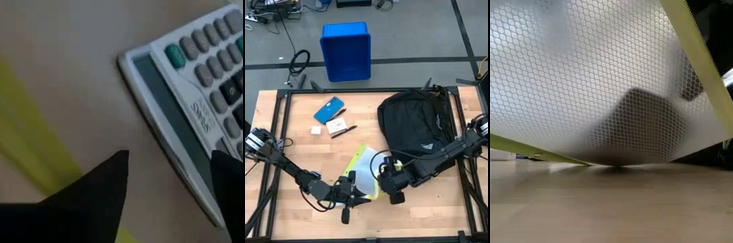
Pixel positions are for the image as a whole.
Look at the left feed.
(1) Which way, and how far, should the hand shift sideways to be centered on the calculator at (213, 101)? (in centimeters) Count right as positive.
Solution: +4.8
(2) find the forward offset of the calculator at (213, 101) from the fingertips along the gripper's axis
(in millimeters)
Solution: 92
